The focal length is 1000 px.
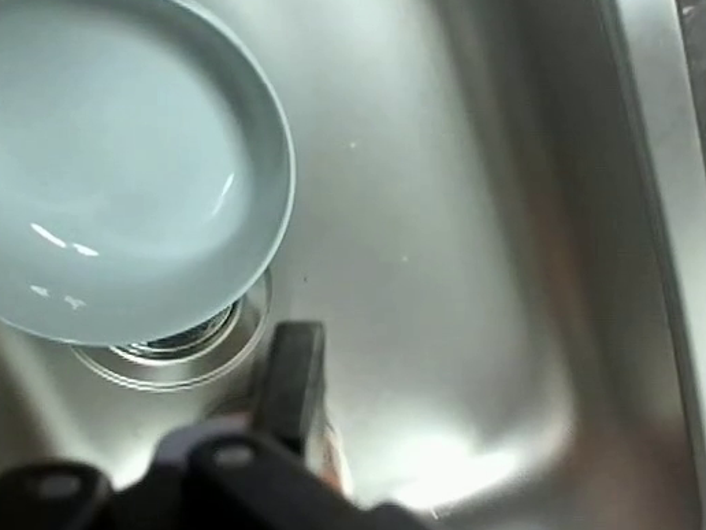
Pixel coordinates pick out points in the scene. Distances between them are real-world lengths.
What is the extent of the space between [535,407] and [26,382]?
0.974ft

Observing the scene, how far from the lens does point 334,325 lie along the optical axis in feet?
1.885

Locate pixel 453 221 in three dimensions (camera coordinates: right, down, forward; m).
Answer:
(0.057, -0.025, 0.562)

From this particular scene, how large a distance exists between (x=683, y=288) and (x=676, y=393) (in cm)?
6.4

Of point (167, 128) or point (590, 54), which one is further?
point (167, 128)

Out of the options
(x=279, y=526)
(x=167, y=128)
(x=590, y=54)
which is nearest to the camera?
(x=279, y=526)

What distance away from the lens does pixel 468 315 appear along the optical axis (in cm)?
58.2

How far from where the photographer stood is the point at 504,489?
2.036ft

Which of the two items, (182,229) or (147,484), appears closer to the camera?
(147,484)

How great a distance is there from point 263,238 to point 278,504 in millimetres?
416

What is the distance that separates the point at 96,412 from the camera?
0.578 meters

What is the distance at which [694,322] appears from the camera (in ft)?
1.474

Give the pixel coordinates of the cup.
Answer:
(331, 456)

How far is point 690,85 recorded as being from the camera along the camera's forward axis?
16.54 inches

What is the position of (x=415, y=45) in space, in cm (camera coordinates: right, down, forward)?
(3.3, -11.5, 52.6)

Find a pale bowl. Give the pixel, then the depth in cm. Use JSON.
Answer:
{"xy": [88, 160], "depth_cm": 53.0}

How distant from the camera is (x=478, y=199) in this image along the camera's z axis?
559mm

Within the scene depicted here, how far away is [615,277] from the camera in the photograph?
1.711 ft
